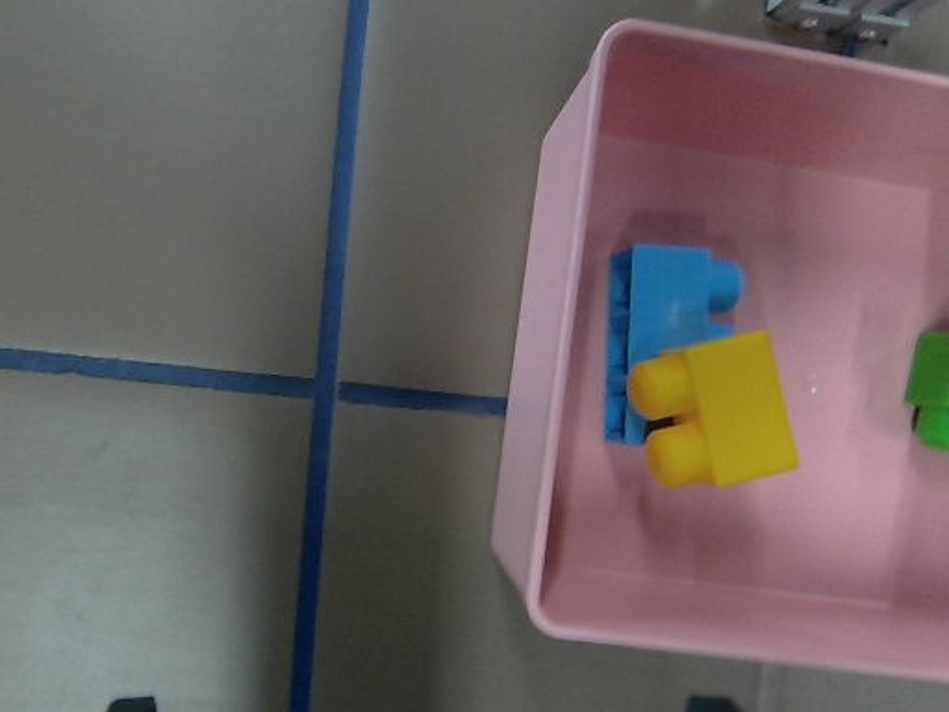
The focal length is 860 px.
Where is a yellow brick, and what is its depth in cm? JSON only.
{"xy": [720, 395], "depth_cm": 36.7}
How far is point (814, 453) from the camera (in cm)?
44.0
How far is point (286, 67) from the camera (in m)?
0.419
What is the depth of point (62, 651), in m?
0.417
